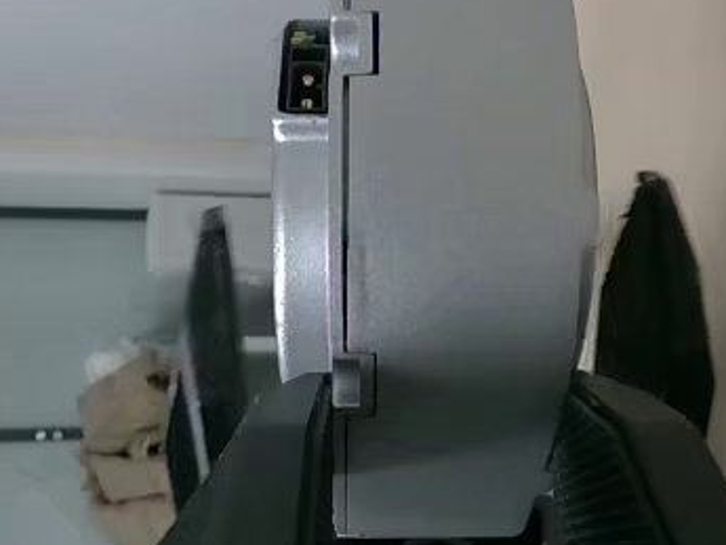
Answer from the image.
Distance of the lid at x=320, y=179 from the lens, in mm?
92
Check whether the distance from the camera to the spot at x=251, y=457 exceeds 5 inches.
no
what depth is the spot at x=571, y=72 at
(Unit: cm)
9.4
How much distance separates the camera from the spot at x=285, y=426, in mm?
79
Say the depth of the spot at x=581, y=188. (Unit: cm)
8.9
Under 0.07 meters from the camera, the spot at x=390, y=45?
no
